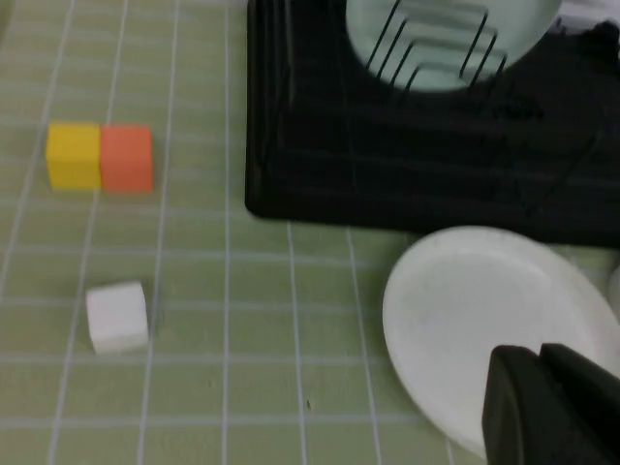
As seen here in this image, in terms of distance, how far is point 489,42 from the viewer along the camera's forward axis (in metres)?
0.55

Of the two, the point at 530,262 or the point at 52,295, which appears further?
the point at 530,262

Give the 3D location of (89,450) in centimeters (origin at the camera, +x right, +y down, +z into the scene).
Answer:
(-13.1, 12.7, 35.6)

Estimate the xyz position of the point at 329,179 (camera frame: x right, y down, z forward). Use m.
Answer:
(0.019, -0.051, 0.484)

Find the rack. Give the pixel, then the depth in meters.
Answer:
(387, 194), 0.484 meters

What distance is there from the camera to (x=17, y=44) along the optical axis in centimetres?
55.5

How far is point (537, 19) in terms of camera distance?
537mm

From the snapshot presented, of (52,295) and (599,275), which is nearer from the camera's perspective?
(52,295)

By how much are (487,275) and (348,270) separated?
0.12 m

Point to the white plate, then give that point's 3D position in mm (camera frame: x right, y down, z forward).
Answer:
[484,320], at (142, 64, 470)

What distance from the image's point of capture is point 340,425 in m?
0.40

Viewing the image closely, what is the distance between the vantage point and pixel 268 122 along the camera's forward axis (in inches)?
19.81

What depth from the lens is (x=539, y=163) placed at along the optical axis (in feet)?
1.85

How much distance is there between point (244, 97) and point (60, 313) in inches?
10.85

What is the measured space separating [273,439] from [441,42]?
0.38 m

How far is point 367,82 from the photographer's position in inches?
22.99

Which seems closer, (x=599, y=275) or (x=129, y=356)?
(x=129, y=356)

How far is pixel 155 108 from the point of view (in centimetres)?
54.0

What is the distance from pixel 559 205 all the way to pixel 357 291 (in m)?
0.21
